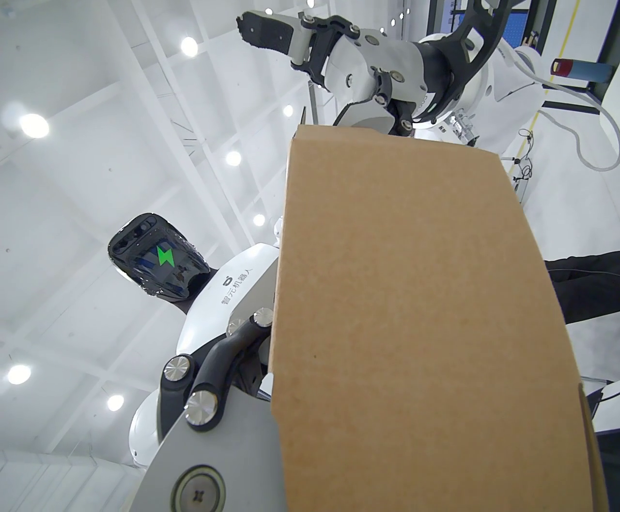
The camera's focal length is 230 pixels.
How far does the camera sit from the spot at pixel (220, 67), in meters? Roughly is fine. Just the number.
3.6
Which has more distance from the camera: the spot at pixel (139, 178) or the spot at pixel (303, 56)?
spot at pixel (139, 178)
depth of the spot at pixel (210, 151)
Answer in meters. Roughly is fine. Just the number.
3.9
